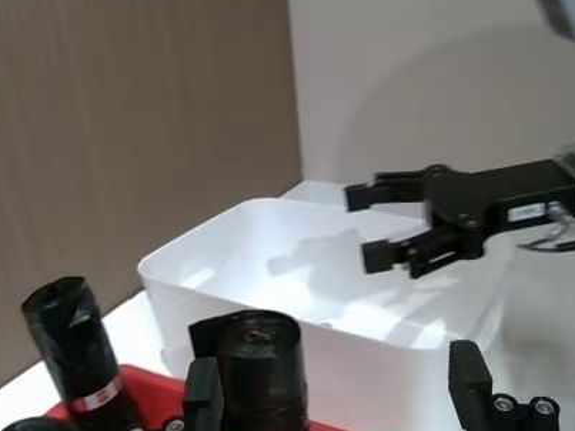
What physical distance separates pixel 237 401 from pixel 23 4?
427 millimetres

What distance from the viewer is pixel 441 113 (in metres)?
0.848

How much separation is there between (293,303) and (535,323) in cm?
25.7

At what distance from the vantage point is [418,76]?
33.18 inches

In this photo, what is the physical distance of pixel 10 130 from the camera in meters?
0.530

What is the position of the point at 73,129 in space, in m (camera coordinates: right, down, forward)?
(-0.222, -0.090, 0.588)

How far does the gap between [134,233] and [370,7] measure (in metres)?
0.486

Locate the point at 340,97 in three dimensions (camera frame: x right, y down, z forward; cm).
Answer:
(8.9, -19.7, 92.6)

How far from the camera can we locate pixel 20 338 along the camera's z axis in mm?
571

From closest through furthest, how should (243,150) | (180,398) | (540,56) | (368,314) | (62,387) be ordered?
(62,387), (180,398), (368,314), (540,56), (243,150)

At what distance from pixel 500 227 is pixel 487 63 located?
510 millimetres

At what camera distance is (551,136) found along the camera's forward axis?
77.9cm

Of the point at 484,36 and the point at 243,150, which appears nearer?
the point at 484,36

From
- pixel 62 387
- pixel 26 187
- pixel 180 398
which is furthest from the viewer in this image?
pixel 26 187

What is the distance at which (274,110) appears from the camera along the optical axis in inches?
36.26

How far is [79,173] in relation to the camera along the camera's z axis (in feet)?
1.980

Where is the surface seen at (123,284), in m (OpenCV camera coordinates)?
(-0.194, 0.081, 0.681)

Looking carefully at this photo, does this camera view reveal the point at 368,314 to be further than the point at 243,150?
No

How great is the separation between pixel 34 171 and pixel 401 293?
38.7cm

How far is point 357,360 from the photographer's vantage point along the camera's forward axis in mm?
392

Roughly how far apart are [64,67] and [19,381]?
1.029ft

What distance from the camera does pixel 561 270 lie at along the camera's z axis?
66.7cm

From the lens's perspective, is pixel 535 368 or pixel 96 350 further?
pixel 535 368
